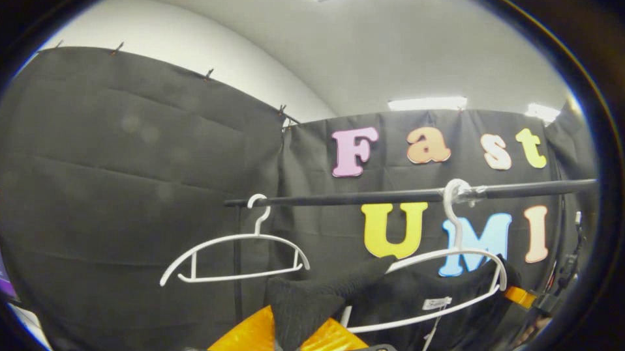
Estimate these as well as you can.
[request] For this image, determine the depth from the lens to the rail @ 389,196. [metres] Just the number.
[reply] 0.276
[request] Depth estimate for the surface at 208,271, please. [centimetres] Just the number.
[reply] 74.9
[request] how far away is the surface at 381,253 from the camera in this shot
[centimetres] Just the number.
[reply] 88.8
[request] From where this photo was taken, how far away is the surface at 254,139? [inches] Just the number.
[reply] 46.1
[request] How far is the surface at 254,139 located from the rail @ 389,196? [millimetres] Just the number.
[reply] 1038
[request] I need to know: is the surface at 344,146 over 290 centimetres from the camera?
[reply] nope
